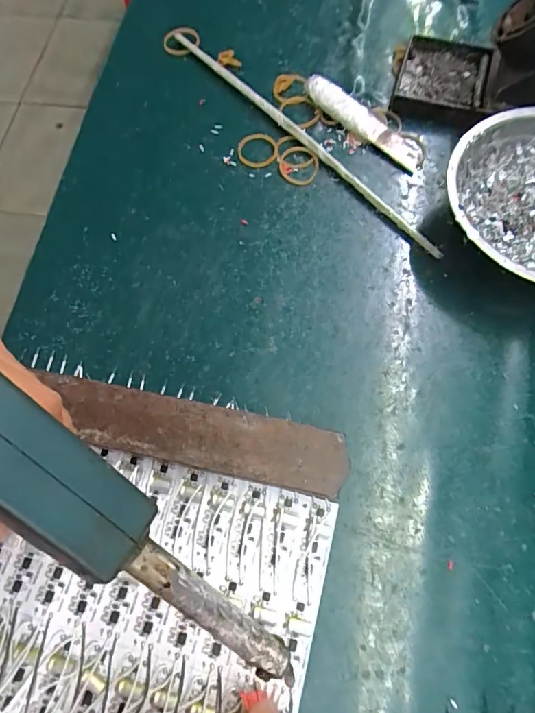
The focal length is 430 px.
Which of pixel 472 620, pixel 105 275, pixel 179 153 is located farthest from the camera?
pixel 179 153

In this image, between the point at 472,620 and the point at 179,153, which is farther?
the point at 179,153

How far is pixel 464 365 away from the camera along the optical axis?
10.16 inches

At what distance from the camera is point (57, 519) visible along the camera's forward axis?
119 mm

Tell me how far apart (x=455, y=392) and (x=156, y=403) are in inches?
6.81

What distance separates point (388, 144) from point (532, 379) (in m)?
0.187

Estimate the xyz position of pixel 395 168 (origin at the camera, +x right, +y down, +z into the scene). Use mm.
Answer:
(90, -132, 304)

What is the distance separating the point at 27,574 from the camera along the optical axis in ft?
0.741

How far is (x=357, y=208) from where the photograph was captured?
296 millimetres

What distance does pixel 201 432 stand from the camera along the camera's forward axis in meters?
0.234

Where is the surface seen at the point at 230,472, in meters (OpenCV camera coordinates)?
(-0.020, 0.061, 0.226)

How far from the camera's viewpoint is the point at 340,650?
0.695 feet

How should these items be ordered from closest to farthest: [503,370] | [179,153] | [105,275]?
1. [503,370]
2. [105,275]
3. [179,153]

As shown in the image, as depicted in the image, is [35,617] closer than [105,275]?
Yes

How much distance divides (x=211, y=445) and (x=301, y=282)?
0.390 ft

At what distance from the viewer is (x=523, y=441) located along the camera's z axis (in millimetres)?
241

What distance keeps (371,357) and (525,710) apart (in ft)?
0.608

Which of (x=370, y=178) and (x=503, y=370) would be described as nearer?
(x=503, y=370)

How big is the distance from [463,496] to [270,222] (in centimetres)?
20.7

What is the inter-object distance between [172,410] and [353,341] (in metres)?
0.116

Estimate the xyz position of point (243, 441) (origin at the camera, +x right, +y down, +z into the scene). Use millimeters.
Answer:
(-13, 45, 231)

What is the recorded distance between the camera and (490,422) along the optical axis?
24.6 centimetres

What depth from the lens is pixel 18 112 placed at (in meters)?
1.263
